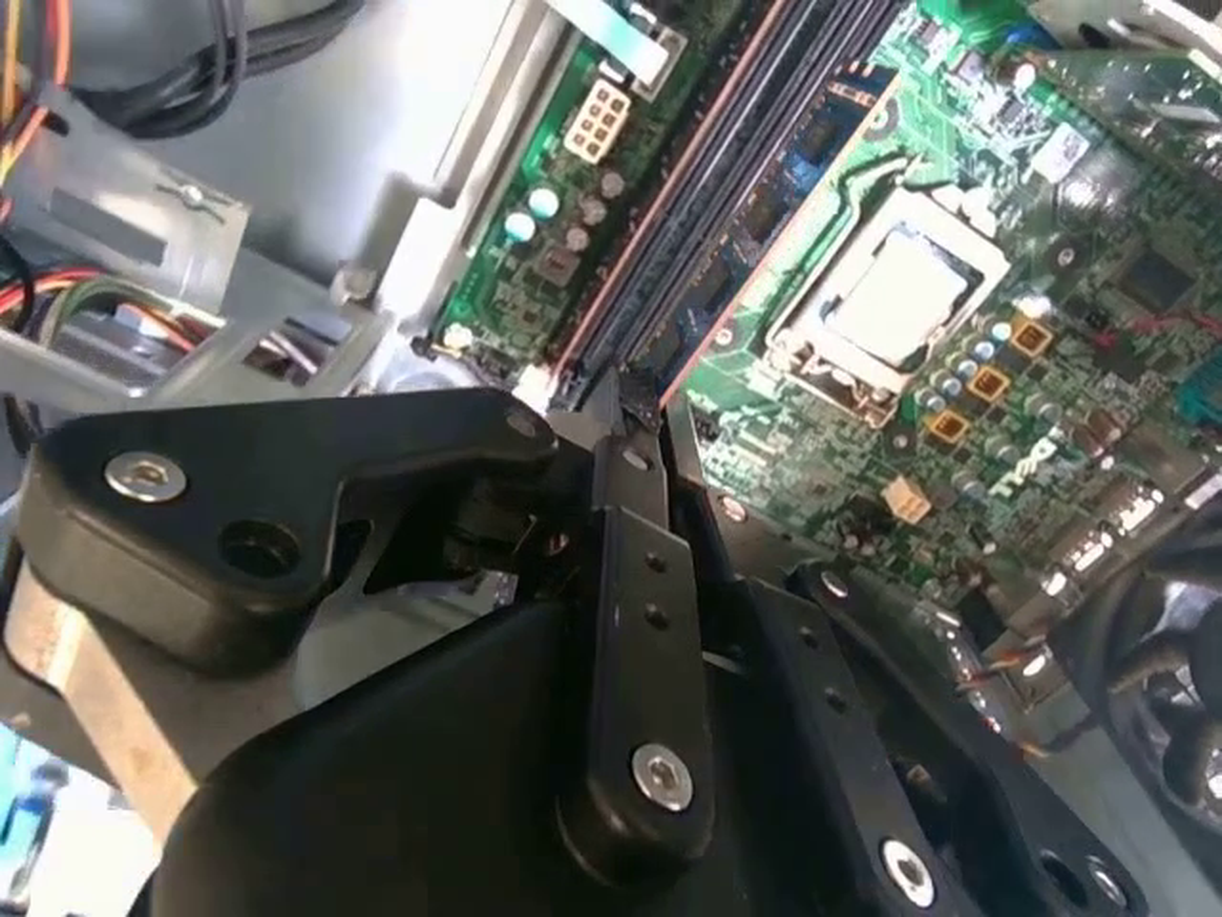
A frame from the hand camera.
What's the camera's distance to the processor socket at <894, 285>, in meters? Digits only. 0.229
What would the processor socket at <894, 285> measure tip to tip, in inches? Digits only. 2.6
